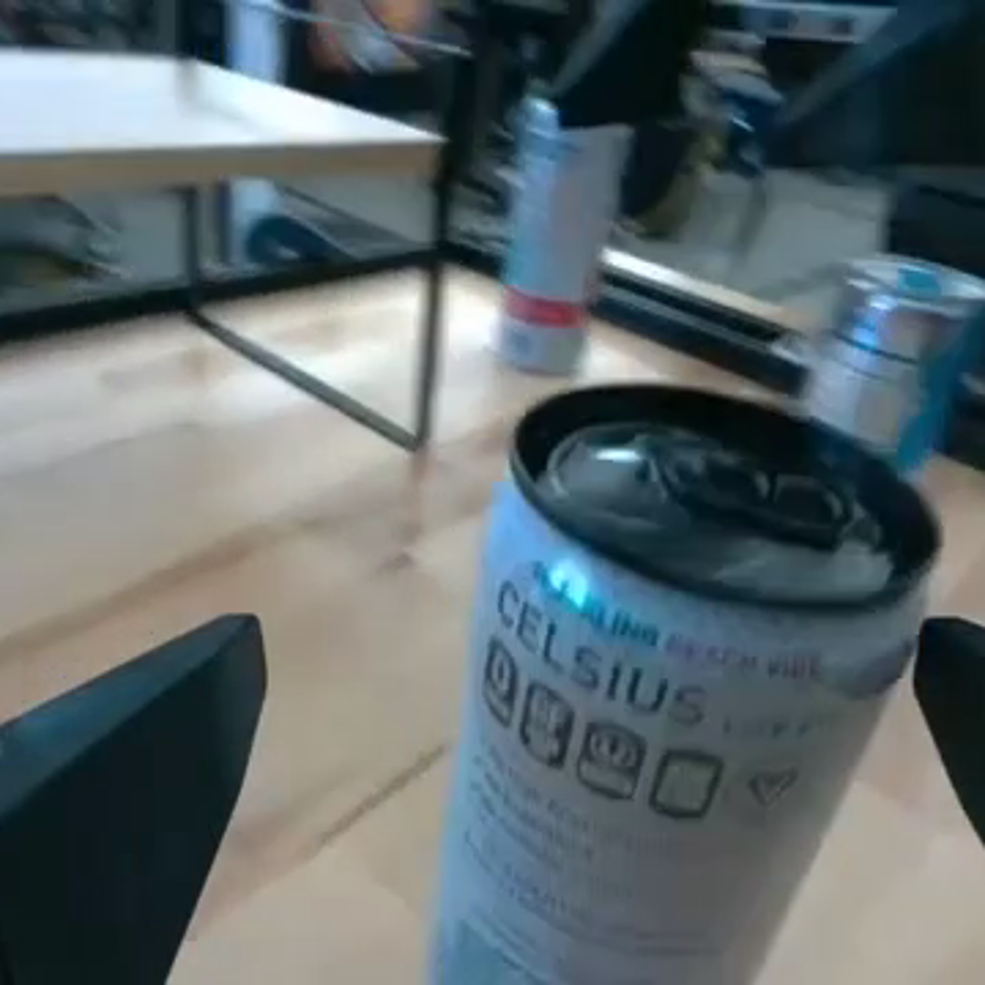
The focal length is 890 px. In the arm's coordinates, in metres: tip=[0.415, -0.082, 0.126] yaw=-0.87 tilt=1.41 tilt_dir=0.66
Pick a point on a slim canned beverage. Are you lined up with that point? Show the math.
Slim canned beverage: at (712, 545)
Where the gripper would land if lowered straight down: (593, 655)
Gap right in the image ~ 0.011 m
Gap up in the image ~ 0.002 m
Image right, in the arm's axes = (cos(yaw), sin(yaw)) = (cos(-0.87), sin(-0.87)) = (0.645, -0.764)
Image up, in the arm's axes = (-sin(yaw), cos(yaw)) = (0.764, 0.645)
Move = gap right * image right + gap up * image up = 0.011 * (0.645, -0.764) + 0.002 * (0.764, 0.645) = (0.009, -0.007) m
Goal = tip + move = (0.415, -0.082) + (0.009, -0.007) = (0.424, -0.089) m
Length of the move = sqrt(0.009**2 + (-0.007)**2) = 0.011 m
Lined up (within 0.02 m)? 0.011 < 0.02, so yes
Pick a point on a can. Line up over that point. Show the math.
Can: at (573, 160)
Where the gripper would land if lowered straight down: (593, 655)
Gap right in the image ~ 0.023 m (measured parallel to the ground, though from here the point appears left of the landing spot)
Gap up in the image ~ 0.423 m
Image right, in the arm's axes = (cos(yaw), sin(yaw)) = (cos(-0.87), sin(-0.87)) = (0.645, -0.764)
Image up, in the arm's axes = (-sin(yaw), cos(yaw)) = (0.764, 0.645)
Move = gap right * image right + gap up * image up = 0.023 * (0.645, -0.764) + 0.423 * (0.764, 0.645) = (0.338, 0.255) m
Goal = tip + move = (0.415, -0.082) + (0.338, 0.255) = (0.753, 0.173) m
Length of the move = sqrt(0.338**2 + 0.255**2) = 0.423 m
Lined up already (within 0.02 m)? 0.423 >= 0.02, so no
